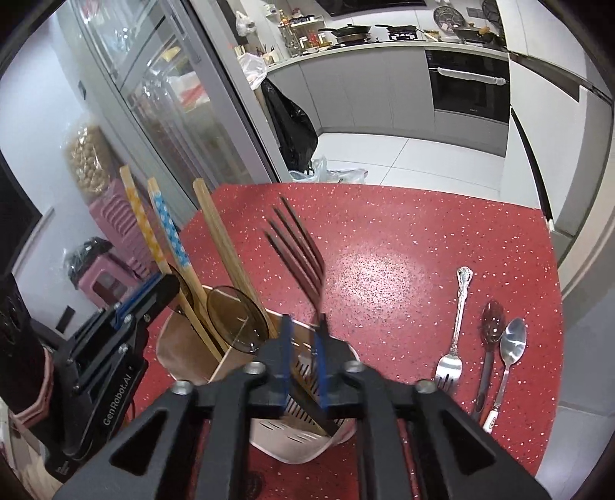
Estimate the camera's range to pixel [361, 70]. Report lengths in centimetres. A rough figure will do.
128 centimetres
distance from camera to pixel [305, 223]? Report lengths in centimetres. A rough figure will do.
40 centimetres
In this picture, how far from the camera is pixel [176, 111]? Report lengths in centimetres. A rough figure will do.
54 centimetres
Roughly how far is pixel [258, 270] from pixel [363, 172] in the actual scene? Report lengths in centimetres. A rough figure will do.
86 centimetres
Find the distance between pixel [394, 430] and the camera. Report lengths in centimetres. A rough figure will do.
5 centimetres
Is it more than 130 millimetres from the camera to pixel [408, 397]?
no
